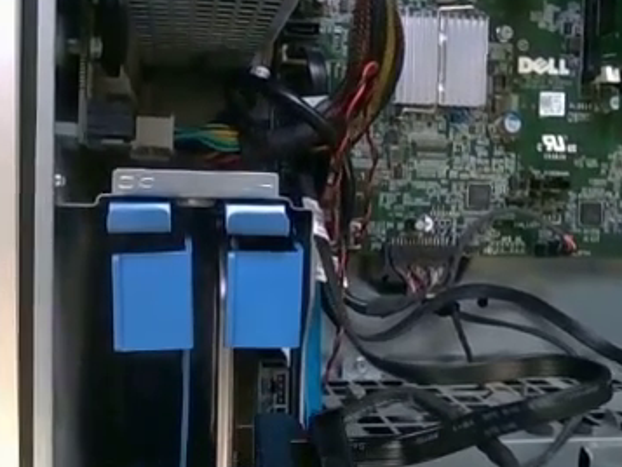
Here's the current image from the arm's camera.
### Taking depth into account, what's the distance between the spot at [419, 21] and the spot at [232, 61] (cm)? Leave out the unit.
9.4

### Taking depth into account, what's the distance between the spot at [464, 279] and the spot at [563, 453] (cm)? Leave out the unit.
10.3

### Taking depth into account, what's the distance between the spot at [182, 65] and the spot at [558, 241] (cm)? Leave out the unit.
19.9

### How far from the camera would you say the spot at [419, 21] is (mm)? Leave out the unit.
324

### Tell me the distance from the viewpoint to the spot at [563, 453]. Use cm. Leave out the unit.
27.1

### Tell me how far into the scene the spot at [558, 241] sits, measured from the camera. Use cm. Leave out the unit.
34.9

